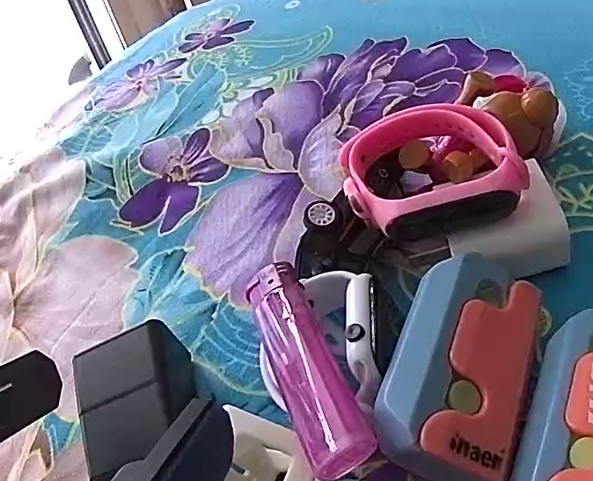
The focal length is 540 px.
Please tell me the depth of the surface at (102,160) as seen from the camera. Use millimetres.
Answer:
around 321 mm
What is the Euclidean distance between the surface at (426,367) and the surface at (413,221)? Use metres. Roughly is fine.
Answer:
around 0.05 m
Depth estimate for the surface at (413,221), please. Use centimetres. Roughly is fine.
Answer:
around 17 cm
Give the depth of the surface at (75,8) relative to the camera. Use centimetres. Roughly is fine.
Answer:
around 144 cm
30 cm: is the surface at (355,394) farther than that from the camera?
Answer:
no
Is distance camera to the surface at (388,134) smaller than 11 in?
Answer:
yes
